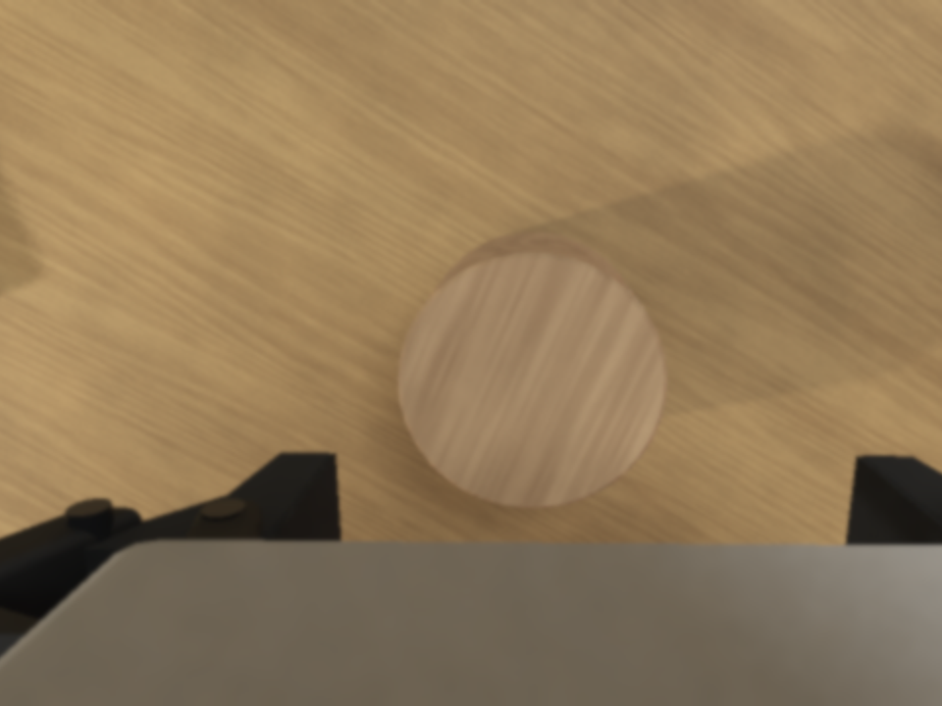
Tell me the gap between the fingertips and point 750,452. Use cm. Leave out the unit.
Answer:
9.7
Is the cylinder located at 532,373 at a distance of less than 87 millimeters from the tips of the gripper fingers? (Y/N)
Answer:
Y
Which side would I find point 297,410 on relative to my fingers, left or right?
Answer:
left
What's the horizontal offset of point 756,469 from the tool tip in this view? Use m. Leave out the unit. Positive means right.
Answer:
0.052
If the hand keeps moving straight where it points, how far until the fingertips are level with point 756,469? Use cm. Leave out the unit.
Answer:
8.1
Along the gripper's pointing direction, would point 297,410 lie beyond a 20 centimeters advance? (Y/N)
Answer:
N
